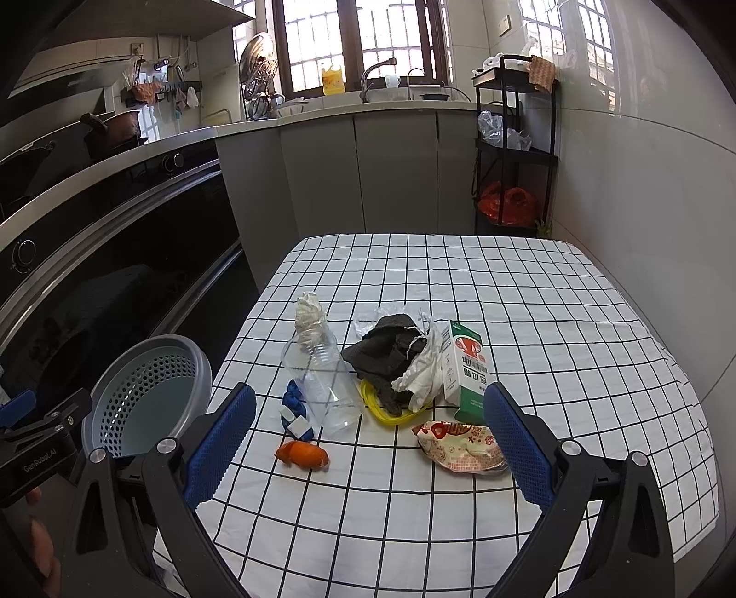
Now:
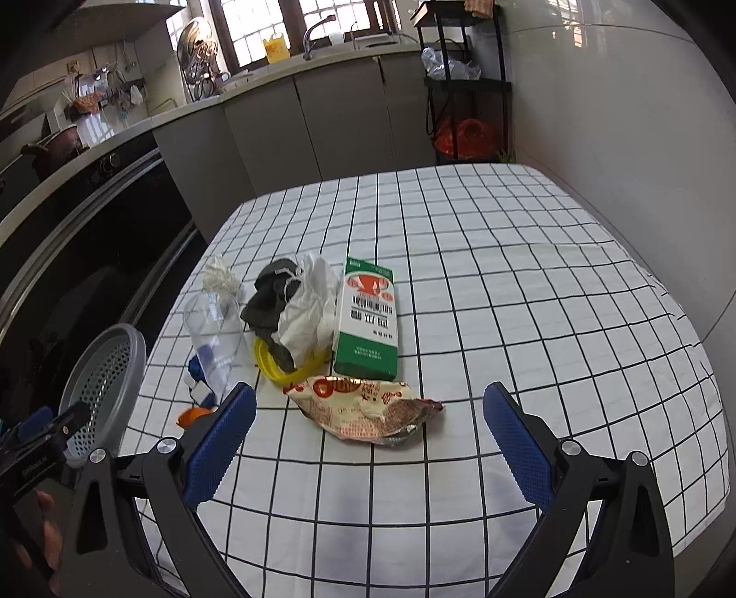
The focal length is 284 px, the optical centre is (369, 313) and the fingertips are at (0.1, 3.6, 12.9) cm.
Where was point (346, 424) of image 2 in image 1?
[454, 460]
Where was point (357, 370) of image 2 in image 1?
[470, 418]
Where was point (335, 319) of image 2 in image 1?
[446, 373]
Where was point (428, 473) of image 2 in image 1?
[516, 497]
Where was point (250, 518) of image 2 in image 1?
[362, 545]
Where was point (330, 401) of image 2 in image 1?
[443, 441]
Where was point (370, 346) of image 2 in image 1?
[479, 399]
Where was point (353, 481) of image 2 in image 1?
[461, 506]
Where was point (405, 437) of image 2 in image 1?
[502, 469]
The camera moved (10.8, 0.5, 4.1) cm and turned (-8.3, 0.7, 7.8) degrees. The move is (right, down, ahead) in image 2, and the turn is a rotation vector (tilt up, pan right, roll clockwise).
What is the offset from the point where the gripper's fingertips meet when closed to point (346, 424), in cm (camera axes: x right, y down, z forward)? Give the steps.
Match in image 1: (454, 460)
Lens distortion: too large to triangulate
Estimated depth ≈ 20.3 cm
Right of the camera ≈ -1.8 cm
Down from the camera ≈ 8.4 cm
From the fingertips = (right, down, depth) - fingertips = (-1.8, 8.4, 20.3) - (0.1, 3.6, 12.9) = (-1.9, 4.8, 7.4) cm
Between the fingers? no
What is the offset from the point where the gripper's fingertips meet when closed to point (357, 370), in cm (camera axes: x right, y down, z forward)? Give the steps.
Match in image 1: (470, 418)
Lens distortion: too large to triangulate
Estimated depth ≈ 20.8 cm
Right of the camera = (x - centre x) * depth / focal length = (357 - 369) * 20.8 / 284 = -0.9 cm
Down from the camera = (y - centre y) * depth / focal length = (370 - 313) * 20.8 / 284 = 4.2 cm
From the fingertips = (right, down, depth) - fingertips = (-0.9, 4.2, 20.8) - (0.1, 3.6, 12.9) = (-1.0, 0.6, 7.9) cm
Between the fingers? no
